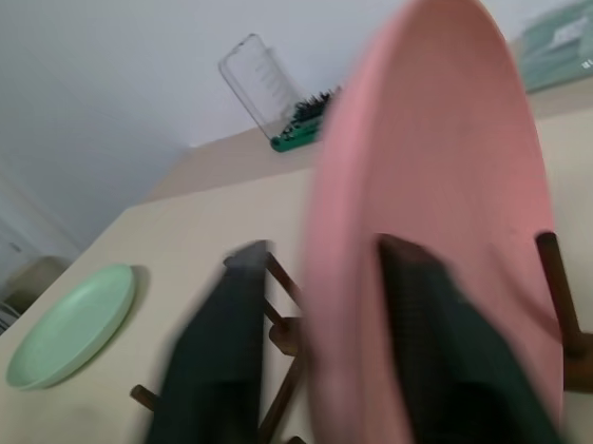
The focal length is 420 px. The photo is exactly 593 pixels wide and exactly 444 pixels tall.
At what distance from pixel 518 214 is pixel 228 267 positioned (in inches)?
5.68

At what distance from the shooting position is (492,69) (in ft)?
0.50

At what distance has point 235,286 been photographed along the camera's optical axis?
0.261ft

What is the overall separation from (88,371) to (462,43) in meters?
0.51

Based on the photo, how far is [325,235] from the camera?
0.08m

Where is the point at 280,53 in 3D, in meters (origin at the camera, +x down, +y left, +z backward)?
(-0.280, 0.027, -0.693)

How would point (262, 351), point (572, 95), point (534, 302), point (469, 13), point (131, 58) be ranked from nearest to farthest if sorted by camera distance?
point (262, 351) → point (469, 13) → point (534, 302) → point (572, 95) → point (131, 58)

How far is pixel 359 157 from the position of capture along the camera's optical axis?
0.08 m

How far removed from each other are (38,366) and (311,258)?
0.61 m

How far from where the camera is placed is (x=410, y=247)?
0.292 ft

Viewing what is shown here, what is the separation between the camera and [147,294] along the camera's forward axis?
53.6cm

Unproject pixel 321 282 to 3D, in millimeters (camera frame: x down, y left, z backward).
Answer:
(11, -4, -74)

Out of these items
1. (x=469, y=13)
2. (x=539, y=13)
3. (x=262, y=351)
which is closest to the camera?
(x=262, y=351)

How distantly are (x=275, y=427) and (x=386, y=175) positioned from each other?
0.23 m

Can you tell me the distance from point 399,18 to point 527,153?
117mm

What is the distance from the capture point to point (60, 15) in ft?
2.67

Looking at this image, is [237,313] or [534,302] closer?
[237,313]

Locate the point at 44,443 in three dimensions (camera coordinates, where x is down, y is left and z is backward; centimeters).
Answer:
(23.1, 26.2, -42.0)

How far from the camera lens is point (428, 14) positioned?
110 mm

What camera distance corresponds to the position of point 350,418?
0.230 ft

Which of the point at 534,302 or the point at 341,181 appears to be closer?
the point at 341,181

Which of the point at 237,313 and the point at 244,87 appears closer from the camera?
the point at 237,313

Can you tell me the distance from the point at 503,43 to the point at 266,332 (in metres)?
0.14
